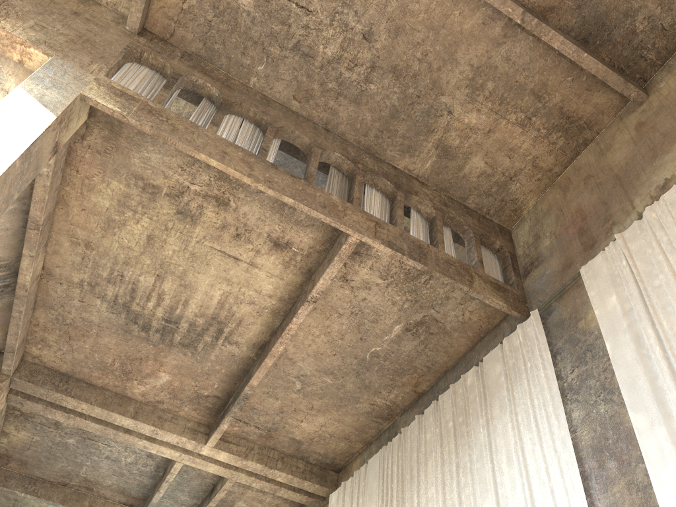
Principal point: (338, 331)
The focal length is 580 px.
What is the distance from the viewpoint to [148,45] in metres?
9.73

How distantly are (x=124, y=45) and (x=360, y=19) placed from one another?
3.87 metres

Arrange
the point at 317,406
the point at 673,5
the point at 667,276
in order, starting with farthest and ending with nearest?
the point at 317,406, the point at 673,5, the point at 667,276

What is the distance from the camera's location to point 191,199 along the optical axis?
32.1 ft

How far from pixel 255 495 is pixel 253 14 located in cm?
1215

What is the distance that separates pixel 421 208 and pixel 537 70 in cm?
306

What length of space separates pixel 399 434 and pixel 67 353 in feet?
24.9

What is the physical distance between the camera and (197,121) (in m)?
9.66

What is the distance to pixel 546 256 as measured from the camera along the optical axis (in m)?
10.7

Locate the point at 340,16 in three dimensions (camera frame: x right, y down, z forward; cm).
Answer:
(5, -524, 965)

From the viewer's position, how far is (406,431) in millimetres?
12519

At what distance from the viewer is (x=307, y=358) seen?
12353mm

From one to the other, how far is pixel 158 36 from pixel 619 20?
769cm

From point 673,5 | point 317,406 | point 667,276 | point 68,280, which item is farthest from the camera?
point 317,406

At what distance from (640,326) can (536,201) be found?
4830 millimetres

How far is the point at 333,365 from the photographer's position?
1243cm

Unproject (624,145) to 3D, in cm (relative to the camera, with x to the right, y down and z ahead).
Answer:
(488, -317, 987)

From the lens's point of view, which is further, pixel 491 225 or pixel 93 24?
pixel 491 225

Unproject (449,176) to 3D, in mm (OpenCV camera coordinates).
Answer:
(2211, -3088, 11532)

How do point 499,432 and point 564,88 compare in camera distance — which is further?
point 564,88

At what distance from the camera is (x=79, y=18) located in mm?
9198

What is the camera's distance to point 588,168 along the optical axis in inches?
417

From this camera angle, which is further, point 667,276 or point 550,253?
point 550,253
